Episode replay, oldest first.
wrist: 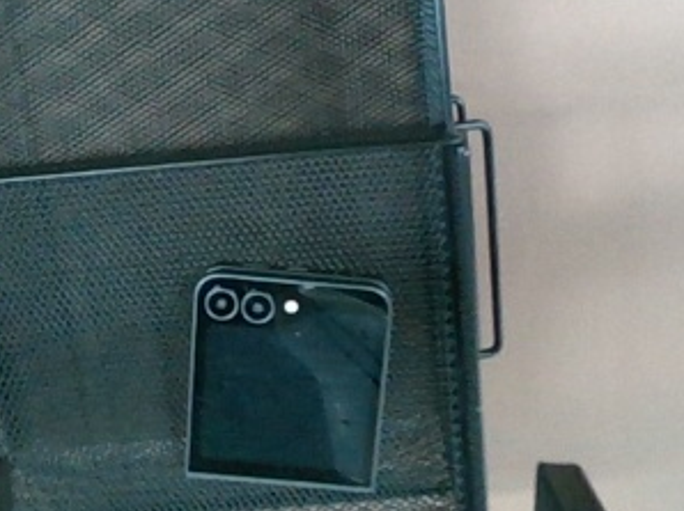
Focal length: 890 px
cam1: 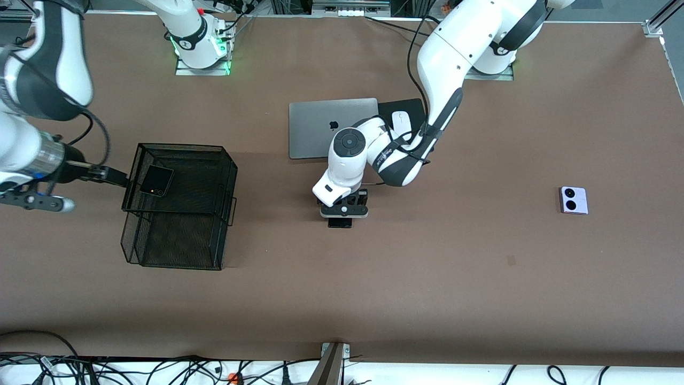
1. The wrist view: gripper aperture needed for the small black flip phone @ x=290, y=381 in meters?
0.071 metres
